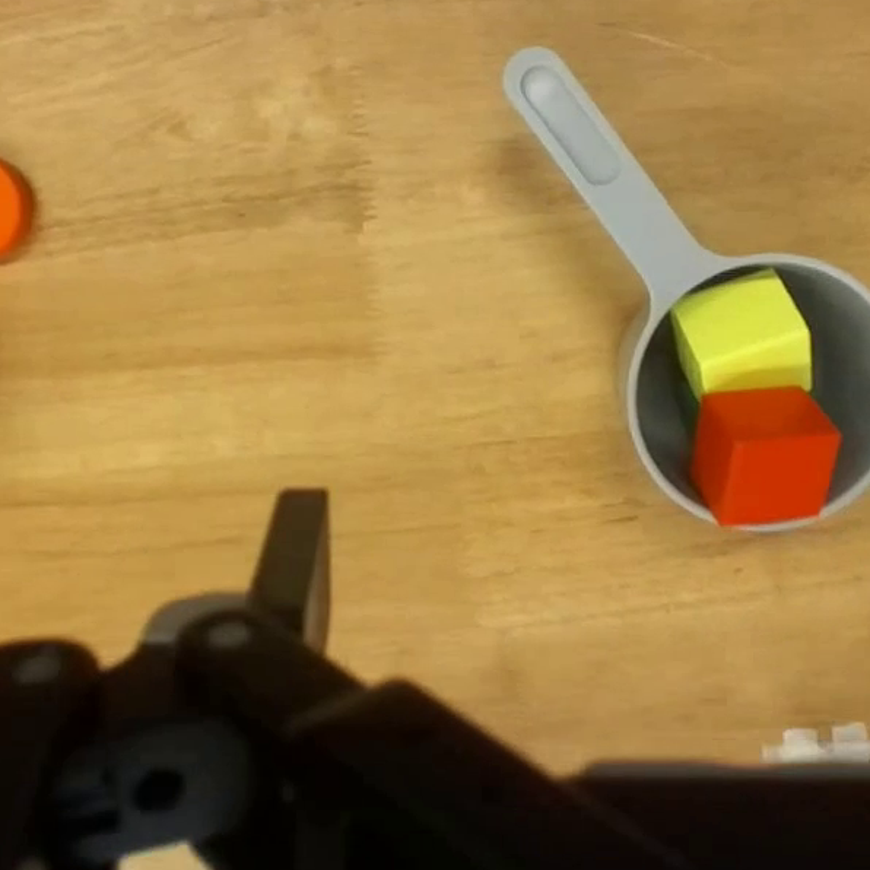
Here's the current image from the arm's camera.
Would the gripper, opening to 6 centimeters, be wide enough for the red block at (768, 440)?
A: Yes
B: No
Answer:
A
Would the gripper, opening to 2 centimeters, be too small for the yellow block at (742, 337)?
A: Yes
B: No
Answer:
A
